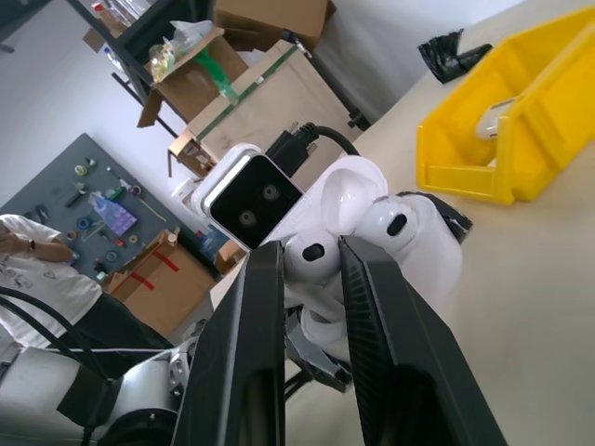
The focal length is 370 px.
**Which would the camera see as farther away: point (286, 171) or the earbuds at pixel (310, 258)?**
point (286, 171)

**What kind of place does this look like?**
It looks like a workshop or lab, with a pale tabletop, cardboard boxes and a pegboard of tools on the wall.

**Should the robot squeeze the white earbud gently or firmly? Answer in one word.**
Gently

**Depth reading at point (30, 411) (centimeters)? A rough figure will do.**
25 centimeters

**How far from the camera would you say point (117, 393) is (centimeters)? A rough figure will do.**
29 centimeters

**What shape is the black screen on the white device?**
It is a square with rounded corners.

